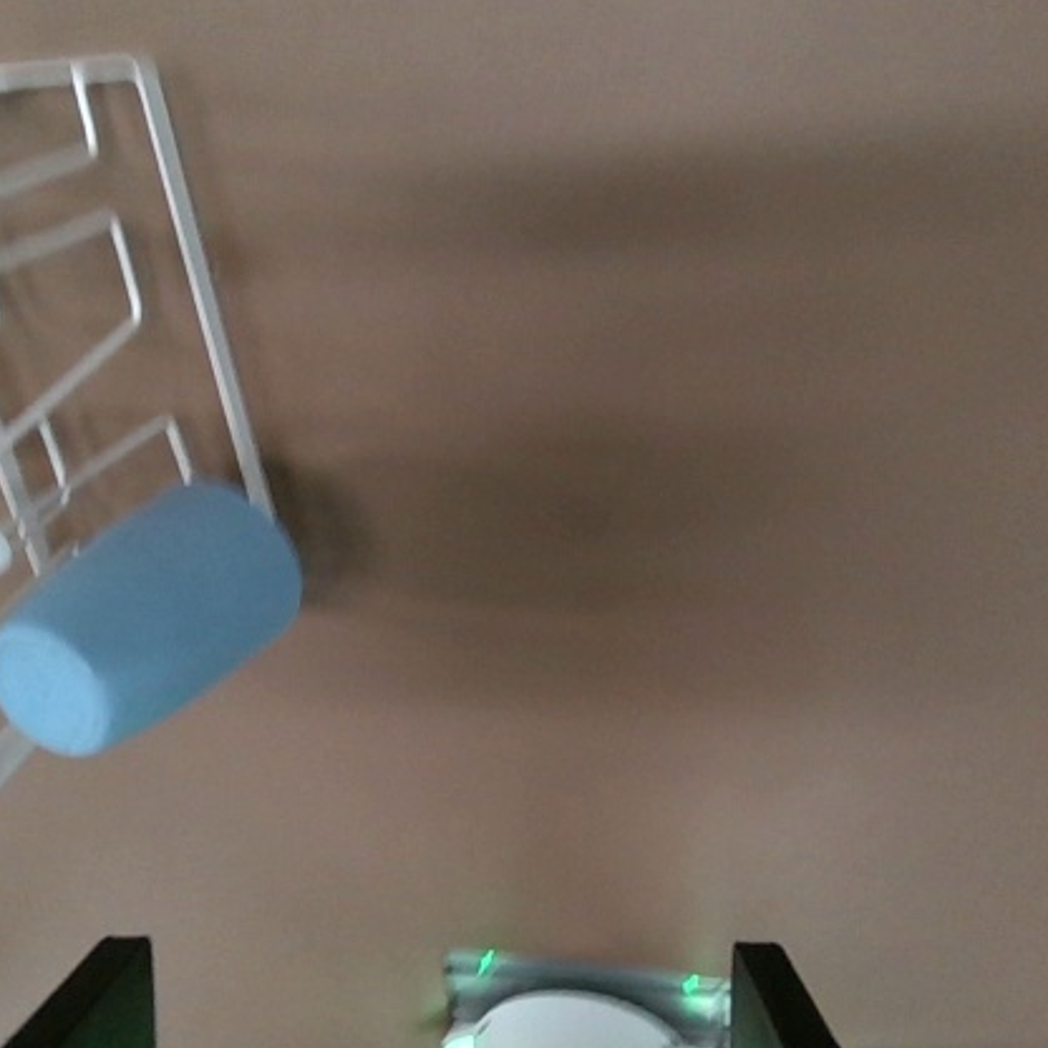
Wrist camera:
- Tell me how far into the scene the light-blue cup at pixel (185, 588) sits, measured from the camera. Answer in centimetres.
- 36.8 centimetres.
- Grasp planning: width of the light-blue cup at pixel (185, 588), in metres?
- 0.069 metres.
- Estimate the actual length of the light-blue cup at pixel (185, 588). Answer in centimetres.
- 12.8 centimetres.
